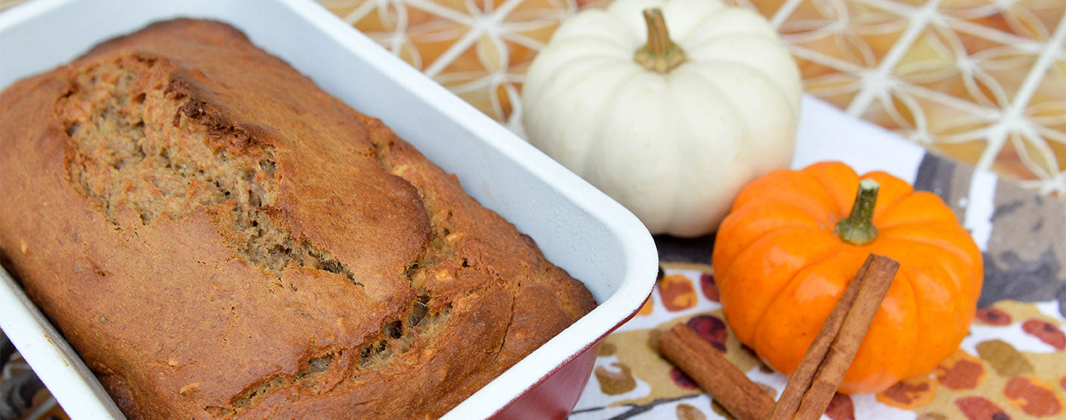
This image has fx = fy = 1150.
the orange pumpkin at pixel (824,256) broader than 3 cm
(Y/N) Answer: Y
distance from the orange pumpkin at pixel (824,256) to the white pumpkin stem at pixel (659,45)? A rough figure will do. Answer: 9 cm
